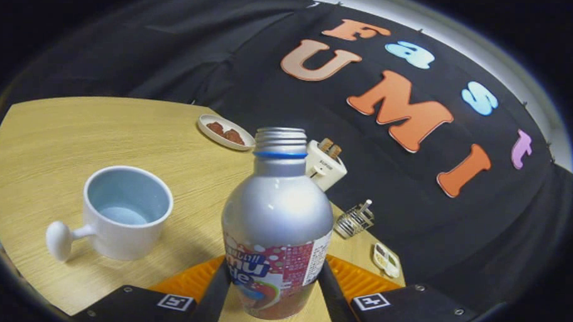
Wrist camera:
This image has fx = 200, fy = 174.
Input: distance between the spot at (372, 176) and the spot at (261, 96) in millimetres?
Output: about 618 mm
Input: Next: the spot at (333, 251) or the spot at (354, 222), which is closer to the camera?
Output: the spot at (333, 251)
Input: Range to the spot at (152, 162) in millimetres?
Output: about 308 mm
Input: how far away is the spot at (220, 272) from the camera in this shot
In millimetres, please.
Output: about 106 mm
